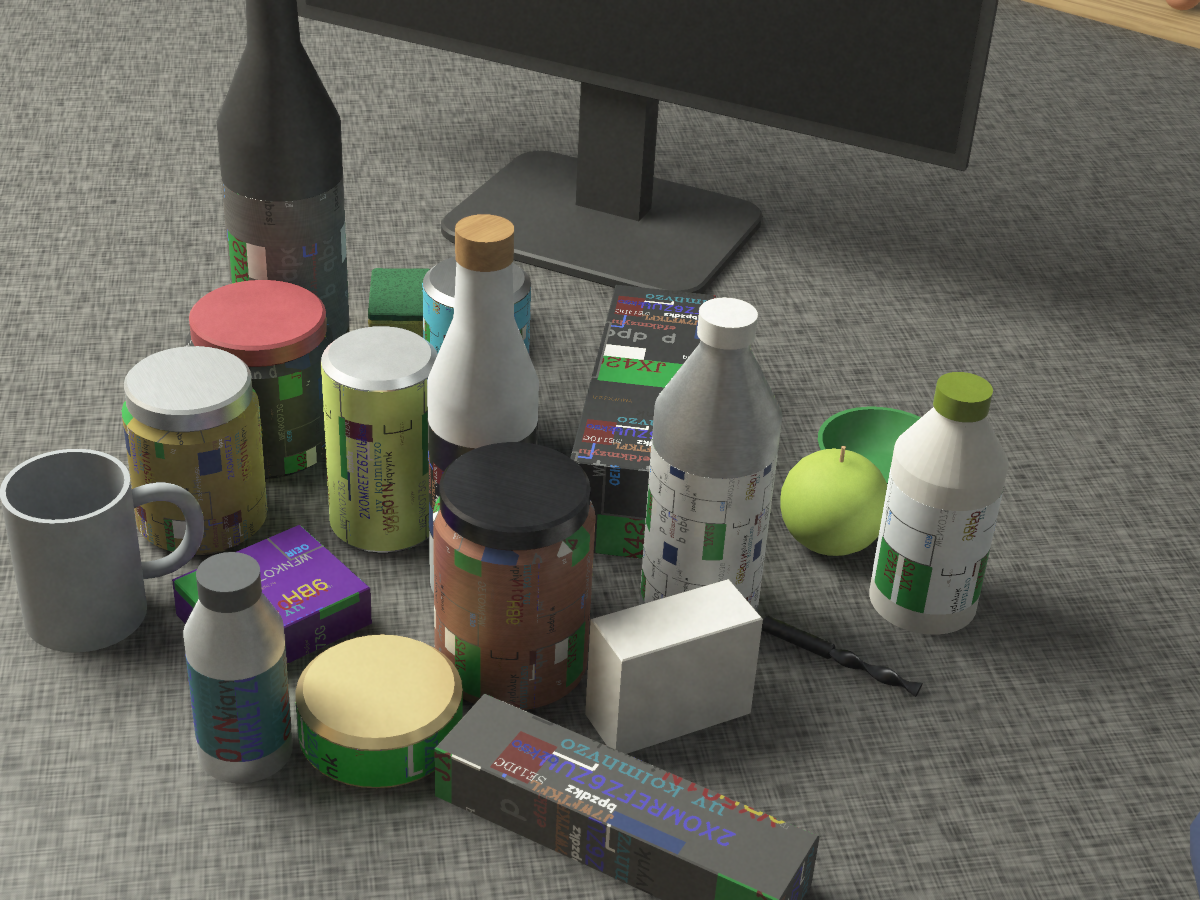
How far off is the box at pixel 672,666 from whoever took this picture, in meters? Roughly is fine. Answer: About 0.9 meters.
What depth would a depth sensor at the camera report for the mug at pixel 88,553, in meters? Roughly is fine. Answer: That's 0.9 meters.
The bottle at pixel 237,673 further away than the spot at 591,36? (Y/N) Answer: N
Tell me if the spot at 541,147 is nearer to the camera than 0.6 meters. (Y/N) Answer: N
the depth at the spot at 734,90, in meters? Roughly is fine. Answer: I'd estimate 1.3 meters.
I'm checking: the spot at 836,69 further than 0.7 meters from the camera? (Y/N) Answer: Y
